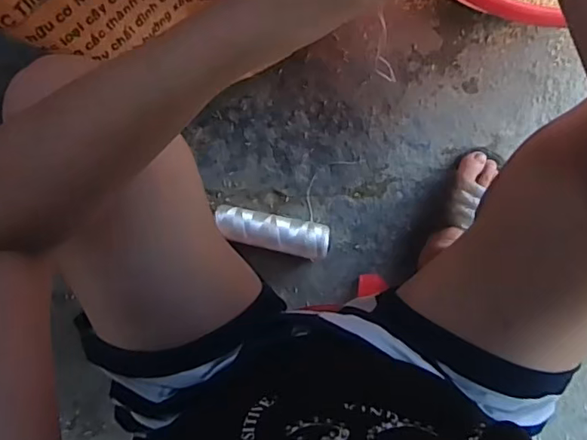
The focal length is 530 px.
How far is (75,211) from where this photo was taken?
294 millimetres

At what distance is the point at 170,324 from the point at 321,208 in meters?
0.377

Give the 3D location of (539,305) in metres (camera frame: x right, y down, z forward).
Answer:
(0.178, 0.062, 0.384)

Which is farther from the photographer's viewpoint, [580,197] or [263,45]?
[580,197]

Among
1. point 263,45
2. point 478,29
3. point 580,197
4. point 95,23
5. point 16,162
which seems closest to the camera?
point 263,45

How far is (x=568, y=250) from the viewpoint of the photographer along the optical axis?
35.6cm

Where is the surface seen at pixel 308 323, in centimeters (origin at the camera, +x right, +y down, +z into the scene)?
(1.4, 9.1, 46.5)

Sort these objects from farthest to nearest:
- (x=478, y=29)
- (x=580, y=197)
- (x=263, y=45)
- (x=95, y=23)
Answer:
(x=478, y=29) > (x=95, y=23) > (x=580, y=197) > (x=263, y=45)

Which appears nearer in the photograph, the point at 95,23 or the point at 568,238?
the point at 568,238

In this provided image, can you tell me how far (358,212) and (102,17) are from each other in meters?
0.411

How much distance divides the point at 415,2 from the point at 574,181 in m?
0.461

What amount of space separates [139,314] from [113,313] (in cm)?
1.9

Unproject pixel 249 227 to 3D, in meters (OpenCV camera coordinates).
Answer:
(-0.058, 0.009, 0.696)

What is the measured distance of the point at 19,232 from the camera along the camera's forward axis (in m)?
0.276

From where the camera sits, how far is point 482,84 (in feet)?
2.340

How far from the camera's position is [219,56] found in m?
0.231

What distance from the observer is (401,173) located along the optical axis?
2.379ft

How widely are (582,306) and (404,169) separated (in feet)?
1.249

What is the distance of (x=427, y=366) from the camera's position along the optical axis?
1.482 feet

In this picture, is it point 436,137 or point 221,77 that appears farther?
point 436,137

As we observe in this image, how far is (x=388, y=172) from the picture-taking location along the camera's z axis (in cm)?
72.5

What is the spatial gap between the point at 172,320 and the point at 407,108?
46.4cm

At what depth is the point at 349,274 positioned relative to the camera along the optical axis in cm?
74.3
